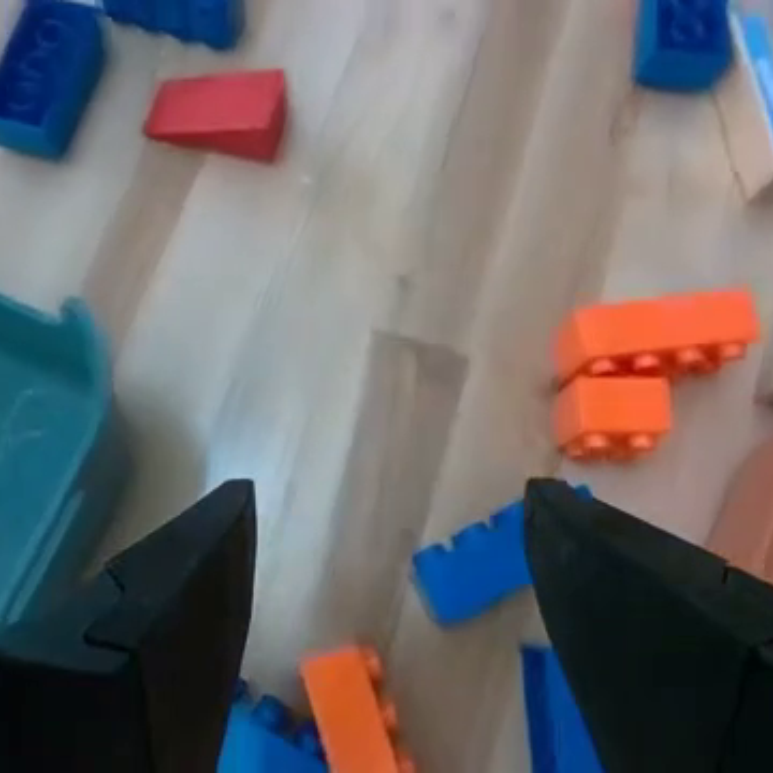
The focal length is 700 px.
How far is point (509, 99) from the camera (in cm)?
30.8
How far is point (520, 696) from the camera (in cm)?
24.3
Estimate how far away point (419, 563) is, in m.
0.226
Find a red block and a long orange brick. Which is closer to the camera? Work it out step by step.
Red block: pixel (220, 114), depth ≈ 28.5 cm
Long orange brick: pixel (673, 333), depth ≈ 24.6 cm
Compare the depths: 24.6 < 28.5
Closer: long orange brick
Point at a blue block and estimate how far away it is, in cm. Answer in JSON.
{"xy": [48, 71], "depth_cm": 28.5}
